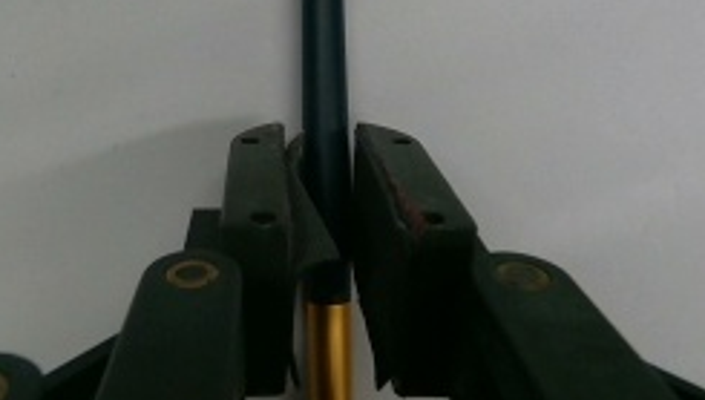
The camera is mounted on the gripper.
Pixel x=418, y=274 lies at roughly 7.2 centimeters from the camera.
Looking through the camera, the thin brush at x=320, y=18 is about 10.5 centimeters away.
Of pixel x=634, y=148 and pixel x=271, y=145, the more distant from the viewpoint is pixel x=634, y=148.
